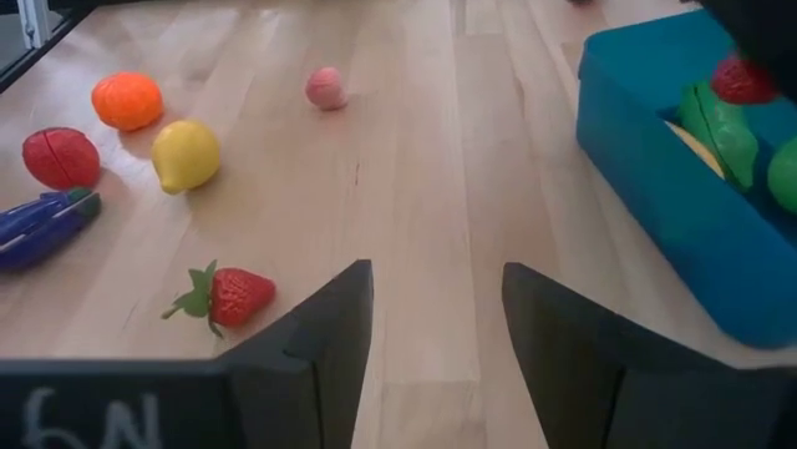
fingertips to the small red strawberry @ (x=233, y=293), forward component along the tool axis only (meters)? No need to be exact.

0.09 m.

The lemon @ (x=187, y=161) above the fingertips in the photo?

Yes.

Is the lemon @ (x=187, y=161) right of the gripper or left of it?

Left, as far as I can tell.

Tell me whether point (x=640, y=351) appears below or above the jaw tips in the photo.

Point (x=640, y=351) appears below the jaw tips in the photo.

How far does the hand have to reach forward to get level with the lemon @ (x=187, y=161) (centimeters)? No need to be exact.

18 cm forward.

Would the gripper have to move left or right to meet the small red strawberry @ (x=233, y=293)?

left

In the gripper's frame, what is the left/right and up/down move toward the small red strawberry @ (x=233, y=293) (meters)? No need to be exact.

You'd move 0.10 m left and 0.05 m down.

